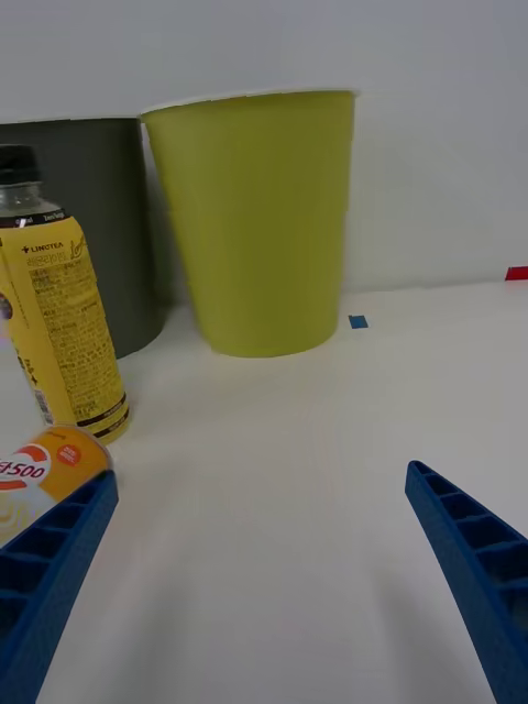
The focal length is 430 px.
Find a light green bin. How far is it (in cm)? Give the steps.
Pixel: (257, 211)
Endpoints: (247, 96), (268, 355)
Span in pixels = sqrt((268 - 247)^2 + (355 - 96)^2) = 260 px
Physical span ≈ 22.7 cm
Distance from the camera = focal length * physical span / span in pixels = 430 * 22.7 / 260 = 37.5 cm
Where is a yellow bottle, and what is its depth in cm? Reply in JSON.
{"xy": [50, 299], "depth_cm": 26.9}
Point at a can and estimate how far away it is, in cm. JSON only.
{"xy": [52, 465], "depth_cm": 23.3}
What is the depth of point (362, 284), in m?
0.591
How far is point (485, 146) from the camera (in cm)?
51.0
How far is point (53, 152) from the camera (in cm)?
34.8
